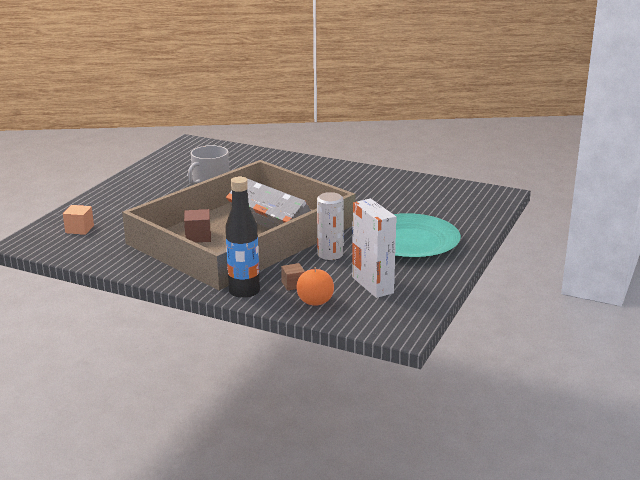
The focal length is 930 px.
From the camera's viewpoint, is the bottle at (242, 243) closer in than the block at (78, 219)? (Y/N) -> Y
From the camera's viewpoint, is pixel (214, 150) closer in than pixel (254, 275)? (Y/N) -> N
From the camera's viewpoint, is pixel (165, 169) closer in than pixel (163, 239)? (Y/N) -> N
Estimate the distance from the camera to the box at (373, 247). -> 5.7 ft
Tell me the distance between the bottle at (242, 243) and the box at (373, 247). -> 0.8 ft
